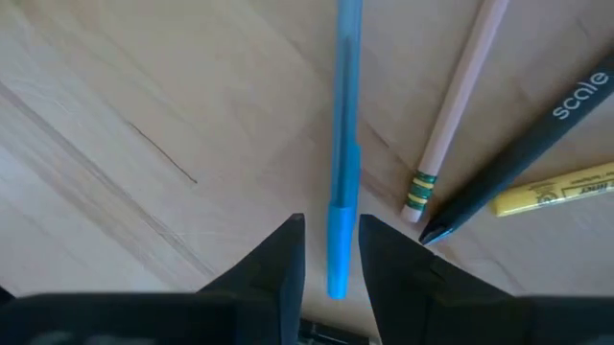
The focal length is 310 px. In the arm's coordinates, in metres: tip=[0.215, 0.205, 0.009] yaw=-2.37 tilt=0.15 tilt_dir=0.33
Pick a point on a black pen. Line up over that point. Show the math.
Black pen: at (537, 144)
Spot straight below the gripper: (337, 212)
Error right in the image ~ 0.066 m
Error up in the image ~ 0.028 m
Image right, in the arm's axes = (cos(yaw), sin(yaw)) = (cos(-2.37), sin(-2.37)) = (-0.717, -0.697)
Image up, in the arm's axes = (-sin(yaw), cos(yaw)) = (0.697, -0.717)
Move = error right * image right + error up * image up = 0.066 * (-0.717, -0.697) + 0.028 * (0.697, -0.717) = (-0.028, -0.066) m
New position = tip + move = (0.215, 0.205) + (-0.028, -0.066) = (0.187, 0.139) m
Distance to move = sqrt((-0.028)**2 + (-0.066)**2) = 0.072 m
Lined up to begin with (within 0.02 m)? 0.072 >= 0.02, so no
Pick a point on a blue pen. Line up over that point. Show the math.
Blue pen: at (342, 173)
Spot straight below the gripper: (337, 212)
Error right in the image ~ 0.001 m
Error up in the image ~ 0.014 m
Image right, in the arm's axes = (cos(yaw), sin(yaw)) = (cos(-2.37), sin(-2.37)) = (-0.717, -0.697)
Image up, in the arm's axes = (-sin(yaw), cos(yaw)) = (0.697, -0.717)
Move = error right * image right + error up * image up = 0.001 * (-0.717, -0.697) + 0.014 * (0.697, -0.717) = (0.009, -0.011) m
New position = tip + move = (0.215, 0.205) + (0.009, -0.011) = (0.224, 0.194) m
Distance to move = sqrt(0.009**2 + (-0.011)**2) = 0.014 m
Lined up to begin with (within 0.02 m)? 0.014 < 0.02, so yes
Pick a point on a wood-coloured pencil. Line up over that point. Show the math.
Wood-coloured pencil: at (459, 104)
Spot straight below the gripper: (337, 212)
Error right in the image ~ 0.042 m
Error up in the image ~ 0.040 m
Image right, in the arm's axes = (cos(yaw), sin(yaw)) = (cos(-2.37), sin(-2.37)) = (-0.717, -0.697)
Image up, in the arm's axes = (-sin(yaw), cos(yaw)) = (0.697, -0.717)
Move = error right * image right + error up * image up = 0.042 * (-0.717, -0.697) + 0.040 * (0.697, -0.717) = (-0.002, -0.058) m
New position = tip + move = (0.215, 0.205) + (-0.002, -0.058) = (0.213, 0.147) m
Distance to move = sqrt((-0.002)**2 + (-0.058)**2) = 0.058 m
Lined up to begin with (within 0.02 m)? 0.058 >= 0.02, so no
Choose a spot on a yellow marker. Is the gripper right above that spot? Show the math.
Yellow marker: at (556, 187)
Spot straight below the gripper: (337, 212)
Error right in the image ~ 0.078 m
Error up in the image ~ 0.011 m
Image right, in the arm's axes = (cos(yaw), sin(yaw)) = (cos(-2.37), sin(-2.37)) = (-0.717, -0.697)
Image up, in the arm's axes = (-sin(yaw), cos(yaw)) = (0.697, -0.717)
Move = error right * image right + error up * image up = 0.078 * (-0.717, -0.697) + 0.011 * (0.697, -0.717) = (-0.048, -0.062) m
New position = tip + move = (0.215, 0.205) + (-0.048, -0.062) = (0.167, 0.143) m
Distance to move = sqrt((-0.048)**2 + (-0.062)**2) = 0.078 m
Lined up (within 0.02 m)? 0.078 >= 0.02, so no
